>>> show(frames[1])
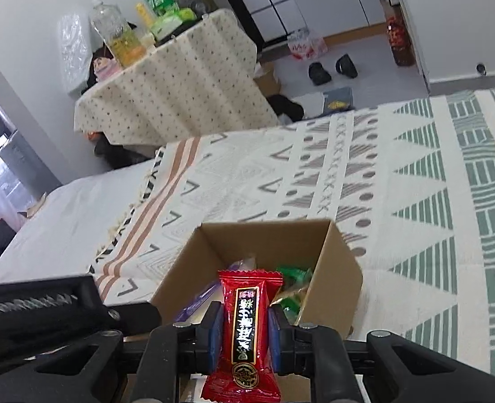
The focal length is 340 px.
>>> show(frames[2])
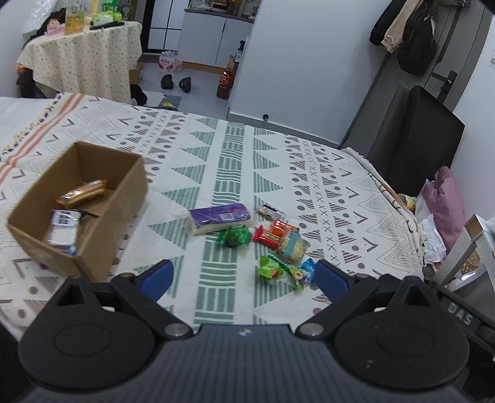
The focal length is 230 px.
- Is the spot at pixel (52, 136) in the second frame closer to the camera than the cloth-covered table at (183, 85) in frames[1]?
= yes
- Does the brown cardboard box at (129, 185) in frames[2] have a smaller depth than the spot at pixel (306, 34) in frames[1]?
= yes
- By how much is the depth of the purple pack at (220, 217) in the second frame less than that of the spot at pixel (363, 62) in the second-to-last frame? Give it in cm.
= 153.0
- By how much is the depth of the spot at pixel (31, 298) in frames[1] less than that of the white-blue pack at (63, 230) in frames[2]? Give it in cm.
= 17.9
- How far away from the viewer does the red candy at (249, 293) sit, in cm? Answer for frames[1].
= 13.6
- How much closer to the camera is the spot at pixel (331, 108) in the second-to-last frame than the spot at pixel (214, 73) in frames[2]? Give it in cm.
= 72.7
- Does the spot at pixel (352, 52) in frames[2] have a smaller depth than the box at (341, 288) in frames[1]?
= no
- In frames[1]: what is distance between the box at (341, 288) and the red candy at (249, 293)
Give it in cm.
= 13.4
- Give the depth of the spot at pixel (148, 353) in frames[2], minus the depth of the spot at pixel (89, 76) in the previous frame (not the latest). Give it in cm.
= -144.9
